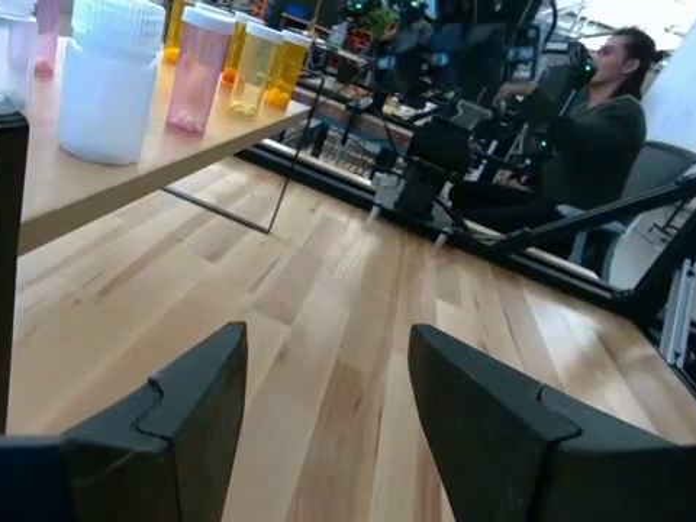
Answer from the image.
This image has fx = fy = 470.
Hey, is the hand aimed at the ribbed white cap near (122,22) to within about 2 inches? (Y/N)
N
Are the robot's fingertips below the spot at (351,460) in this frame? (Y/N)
N
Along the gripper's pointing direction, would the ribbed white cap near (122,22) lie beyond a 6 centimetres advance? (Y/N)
Y
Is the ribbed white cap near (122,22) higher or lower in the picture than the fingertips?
higher
